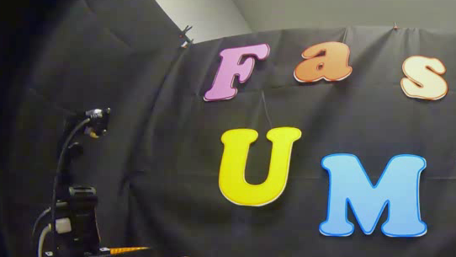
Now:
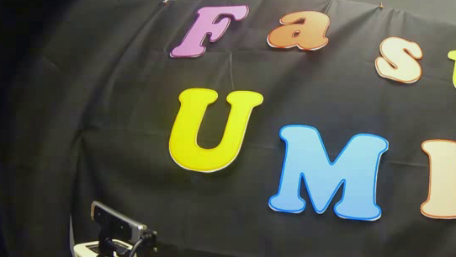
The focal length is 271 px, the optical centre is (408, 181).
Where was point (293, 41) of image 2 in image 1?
[319, 74]
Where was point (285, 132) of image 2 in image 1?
[327, 162]
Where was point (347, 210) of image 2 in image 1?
[394, 228]
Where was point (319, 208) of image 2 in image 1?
[367, 229]
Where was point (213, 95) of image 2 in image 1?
[253, 134]
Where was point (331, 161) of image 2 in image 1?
[373, 184]
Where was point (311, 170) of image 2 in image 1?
[356, 195]
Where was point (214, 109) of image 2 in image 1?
[257, 147]
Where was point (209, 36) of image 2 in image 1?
[238, 77]
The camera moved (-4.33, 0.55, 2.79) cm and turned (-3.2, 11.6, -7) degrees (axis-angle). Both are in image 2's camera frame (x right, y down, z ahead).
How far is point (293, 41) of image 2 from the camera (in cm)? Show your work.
In image 1: (319, 74)
Lens distortion: too large to triangulate
Depth by eye ≈ 75.9 cm
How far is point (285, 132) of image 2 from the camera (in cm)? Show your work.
In image 1: (327, 162)
Lens distortion: too large to triangulate
Depth by eye ≈ 71.9 cm
